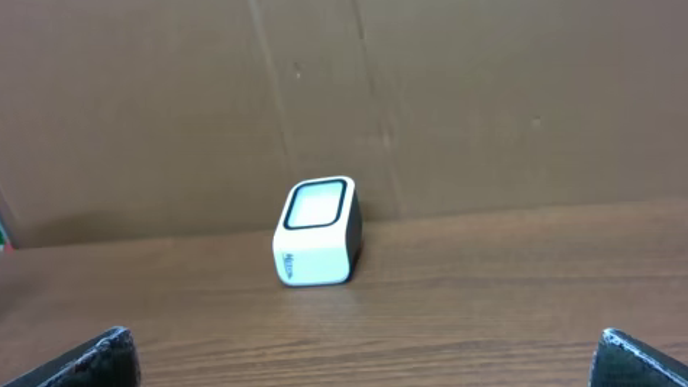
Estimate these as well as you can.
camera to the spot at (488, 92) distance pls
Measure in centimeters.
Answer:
57.1
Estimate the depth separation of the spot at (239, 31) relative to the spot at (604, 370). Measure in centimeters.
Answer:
55.4
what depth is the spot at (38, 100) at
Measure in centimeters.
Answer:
80.7
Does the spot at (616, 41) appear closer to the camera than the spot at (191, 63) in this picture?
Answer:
Yep.
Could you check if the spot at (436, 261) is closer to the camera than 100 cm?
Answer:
Yep.
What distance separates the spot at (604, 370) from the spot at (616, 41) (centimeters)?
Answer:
53.0
